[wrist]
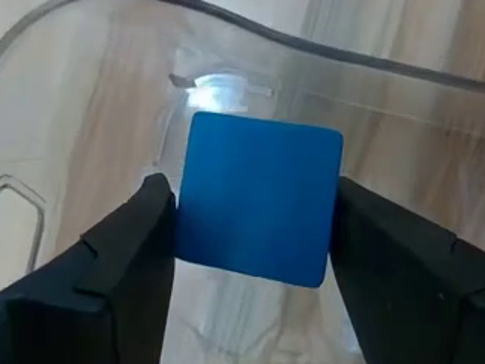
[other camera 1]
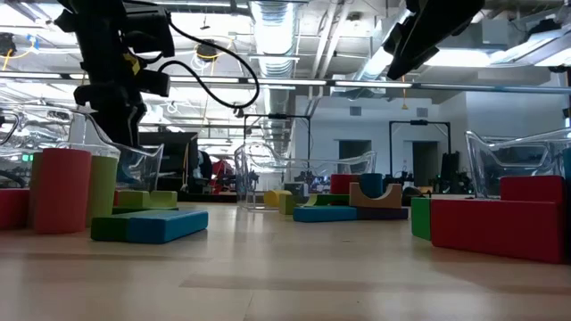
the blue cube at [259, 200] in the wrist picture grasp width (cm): 3.0
